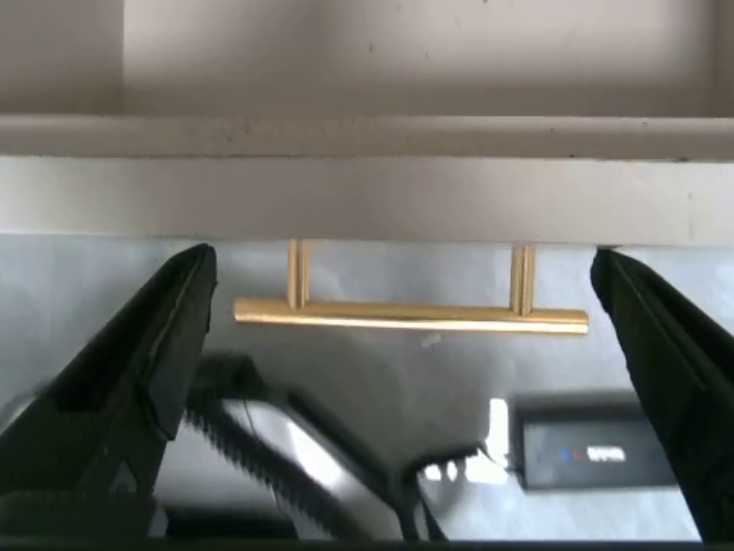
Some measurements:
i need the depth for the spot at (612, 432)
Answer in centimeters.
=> The depth is 61.2 cm.
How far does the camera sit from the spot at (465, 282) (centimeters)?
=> The spot at (465, 282) sits about 66.4 cm away.
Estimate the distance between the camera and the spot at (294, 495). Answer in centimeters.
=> 41.1 cm from the camera.
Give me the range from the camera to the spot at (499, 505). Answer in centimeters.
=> Depth: 66.2 cm.
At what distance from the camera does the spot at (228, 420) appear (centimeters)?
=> Somewhere near 41.9 cm.
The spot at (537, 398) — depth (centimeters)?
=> Around 65.3 cm.
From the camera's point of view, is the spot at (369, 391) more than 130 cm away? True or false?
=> false
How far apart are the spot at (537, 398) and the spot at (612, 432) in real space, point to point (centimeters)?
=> Just about 9.5 cm.
